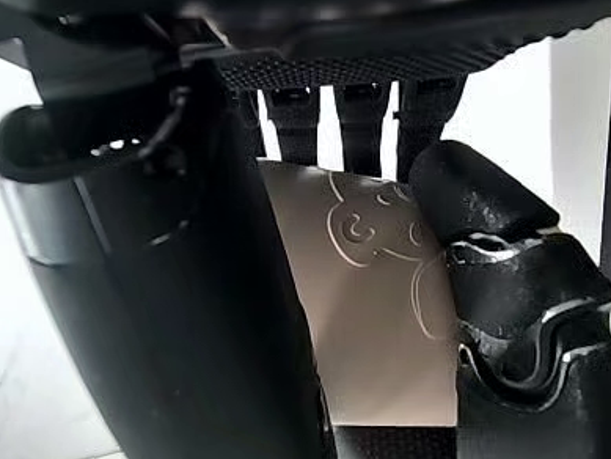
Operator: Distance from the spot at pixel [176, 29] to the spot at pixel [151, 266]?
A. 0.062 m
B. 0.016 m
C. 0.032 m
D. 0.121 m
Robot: C. 0.032 m
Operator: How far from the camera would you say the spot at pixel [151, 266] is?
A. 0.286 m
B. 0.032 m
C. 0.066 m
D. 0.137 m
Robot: C. 0.066 m
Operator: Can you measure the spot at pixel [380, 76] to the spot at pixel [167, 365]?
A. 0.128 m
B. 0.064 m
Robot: B. 0.064 m
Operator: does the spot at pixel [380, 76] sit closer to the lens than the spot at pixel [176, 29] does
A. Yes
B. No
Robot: B. No
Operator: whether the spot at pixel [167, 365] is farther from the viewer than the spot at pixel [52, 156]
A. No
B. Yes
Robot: B. Yes
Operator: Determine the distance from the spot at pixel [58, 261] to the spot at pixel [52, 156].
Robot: 0.014 m.
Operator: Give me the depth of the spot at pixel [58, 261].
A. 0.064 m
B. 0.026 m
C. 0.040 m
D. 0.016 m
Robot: A. 0.064 m
